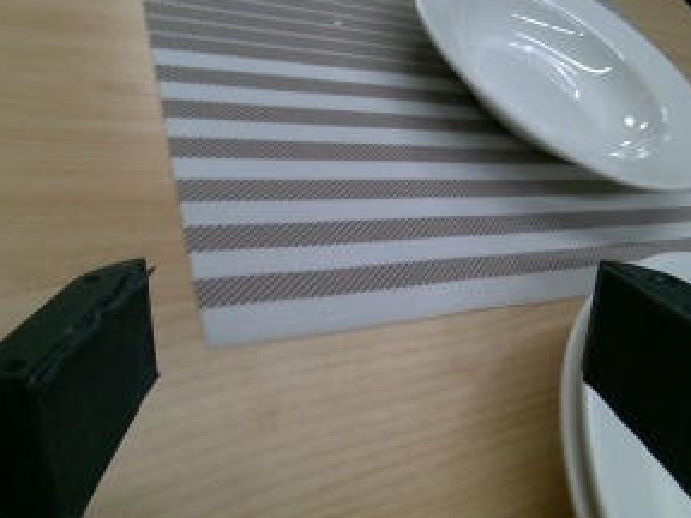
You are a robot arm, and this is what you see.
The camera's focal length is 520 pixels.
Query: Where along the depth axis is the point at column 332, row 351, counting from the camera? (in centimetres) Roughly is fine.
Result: Approximately 19 cm.
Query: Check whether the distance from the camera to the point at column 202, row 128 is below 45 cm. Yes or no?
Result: yes
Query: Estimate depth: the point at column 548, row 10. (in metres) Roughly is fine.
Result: Roughly 0.37 m.
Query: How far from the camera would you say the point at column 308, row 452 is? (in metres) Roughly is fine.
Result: 0.16 m from the camera.
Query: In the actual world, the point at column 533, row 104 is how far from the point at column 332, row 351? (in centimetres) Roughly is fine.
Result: Roughly 23 cm in a straight line.
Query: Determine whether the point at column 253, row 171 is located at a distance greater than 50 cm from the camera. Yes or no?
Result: no
